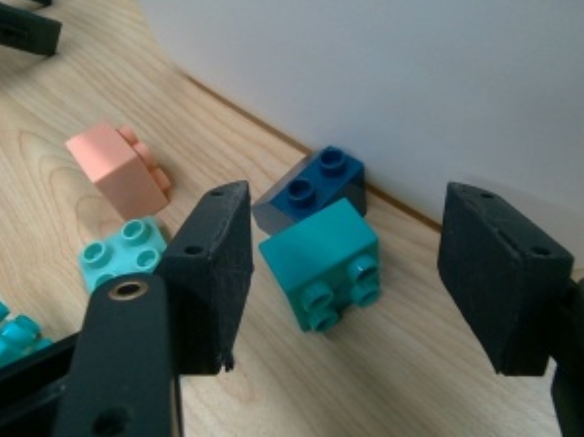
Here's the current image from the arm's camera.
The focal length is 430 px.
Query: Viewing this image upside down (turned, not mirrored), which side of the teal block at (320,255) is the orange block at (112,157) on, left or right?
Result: right
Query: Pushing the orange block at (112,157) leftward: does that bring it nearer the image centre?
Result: no
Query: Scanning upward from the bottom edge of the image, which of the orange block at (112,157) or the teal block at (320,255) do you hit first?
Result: the teal block
